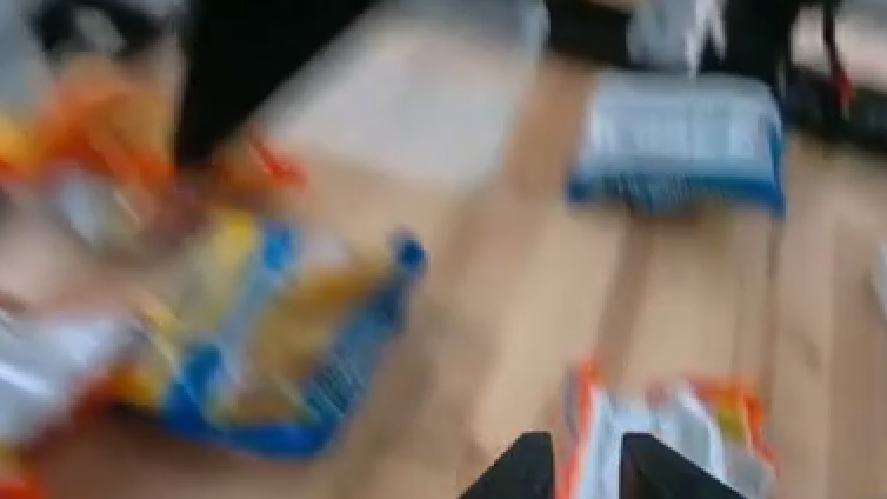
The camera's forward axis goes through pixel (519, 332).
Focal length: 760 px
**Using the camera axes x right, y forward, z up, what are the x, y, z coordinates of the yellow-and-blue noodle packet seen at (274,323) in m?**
(-0.107, 0.332, 0.004)

